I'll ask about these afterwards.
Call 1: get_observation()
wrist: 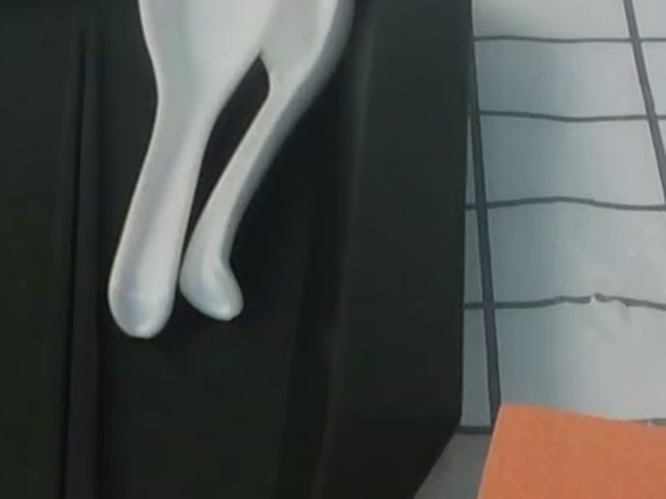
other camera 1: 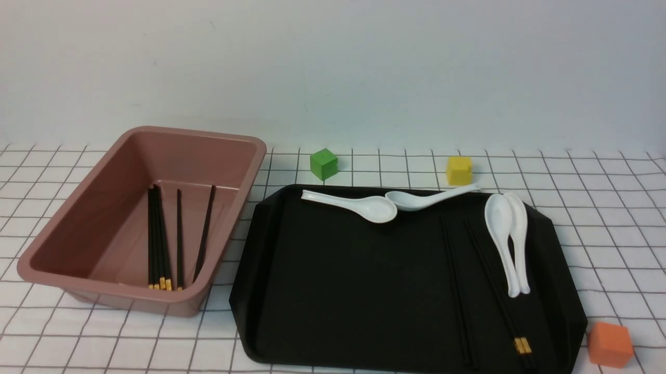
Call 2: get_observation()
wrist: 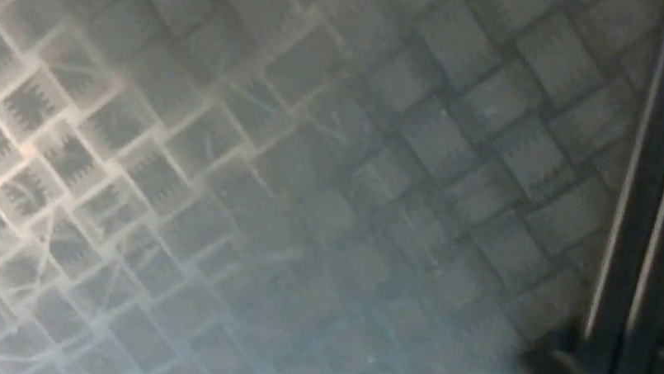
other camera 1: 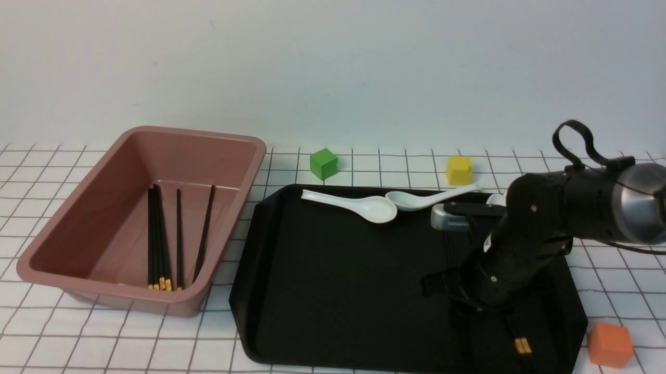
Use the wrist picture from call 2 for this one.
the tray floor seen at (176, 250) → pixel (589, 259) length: 6.3 cm
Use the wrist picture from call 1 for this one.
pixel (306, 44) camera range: 39.7 cm
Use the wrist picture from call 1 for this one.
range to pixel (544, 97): 43.0 cm
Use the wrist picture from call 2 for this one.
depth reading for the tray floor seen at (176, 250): 11.9 cm
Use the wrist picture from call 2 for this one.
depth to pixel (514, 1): 10.5 cm
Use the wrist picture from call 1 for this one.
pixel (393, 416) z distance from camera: 29.6 cm
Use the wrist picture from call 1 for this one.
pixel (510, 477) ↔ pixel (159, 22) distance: 19.2 cm
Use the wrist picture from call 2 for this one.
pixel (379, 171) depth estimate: 11.3 cm
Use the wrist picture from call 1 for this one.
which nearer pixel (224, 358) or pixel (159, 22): pixel (224, 358)
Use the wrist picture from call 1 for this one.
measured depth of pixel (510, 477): 26.5 cm
